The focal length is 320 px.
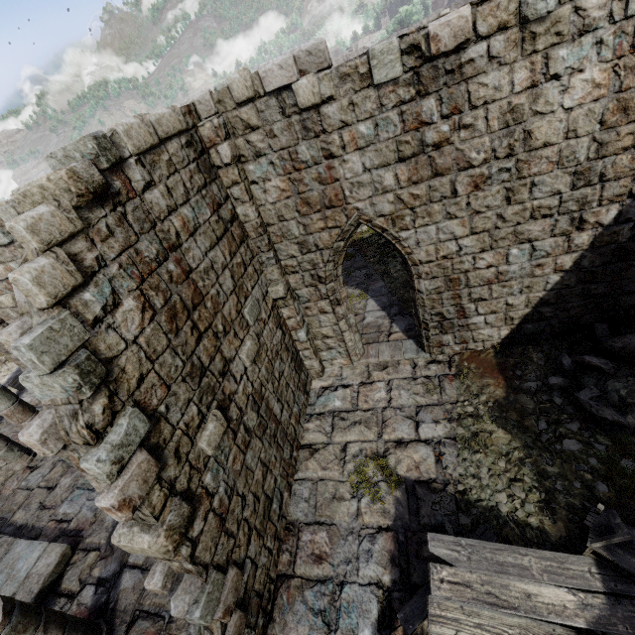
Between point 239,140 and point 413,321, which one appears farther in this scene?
point 413,321

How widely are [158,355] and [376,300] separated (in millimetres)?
8278

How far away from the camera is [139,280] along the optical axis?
4004 mm

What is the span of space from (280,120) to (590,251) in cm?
620

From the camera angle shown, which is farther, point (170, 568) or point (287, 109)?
point (287, 109)

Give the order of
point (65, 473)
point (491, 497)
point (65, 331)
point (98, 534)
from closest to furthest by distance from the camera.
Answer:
point (65, 331), point (491, 497), point (98, 534), point (65, 473)

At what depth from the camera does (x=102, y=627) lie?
19.2 ft

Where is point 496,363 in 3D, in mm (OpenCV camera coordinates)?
(4217, 1086, 7477)

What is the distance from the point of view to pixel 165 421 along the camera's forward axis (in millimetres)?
4109

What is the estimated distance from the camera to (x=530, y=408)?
6.40 m

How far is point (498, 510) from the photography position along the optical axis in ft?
17.6

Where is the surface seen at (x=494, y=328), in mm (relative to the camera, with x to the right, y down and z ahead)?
(4181, 269, 7496)

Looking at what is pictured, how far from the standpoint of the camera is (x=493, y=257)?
6379mm

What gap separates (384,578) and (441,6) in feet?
276

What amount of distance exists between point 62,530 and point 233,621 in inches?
255

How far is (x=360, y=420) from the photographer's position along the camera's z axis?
24.9 feet

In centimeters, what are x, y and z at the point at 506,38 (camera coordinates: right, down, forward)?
(262, -387, 440)

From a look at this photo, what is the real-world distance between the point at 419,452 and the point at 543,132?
19.9 feet

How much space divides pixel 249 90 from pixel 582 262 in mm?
6860

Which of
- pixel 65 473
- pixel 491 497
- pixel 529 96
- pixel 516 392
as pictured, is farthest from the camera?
pixel 65 473

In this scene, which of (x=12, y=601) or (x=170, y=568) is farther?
(x=12, y=601)

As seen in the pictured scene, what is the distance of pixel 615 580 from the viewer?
420 centimetres

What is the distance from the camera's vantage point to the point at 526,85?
466 centimetres
